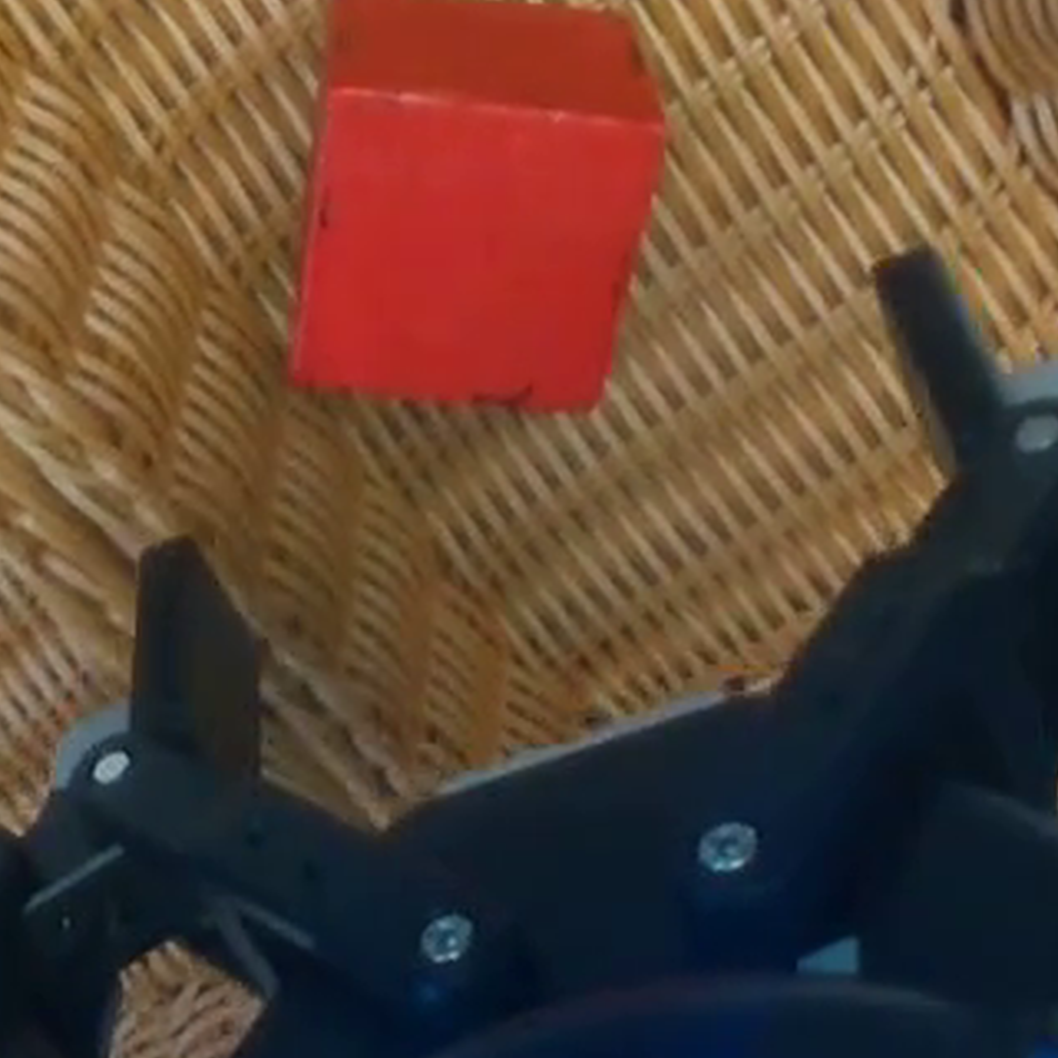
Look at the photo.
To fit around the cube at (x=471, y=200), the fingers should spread 5.2 centimeters.
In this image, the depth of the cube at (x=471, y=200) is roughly 30.3 centimeters.
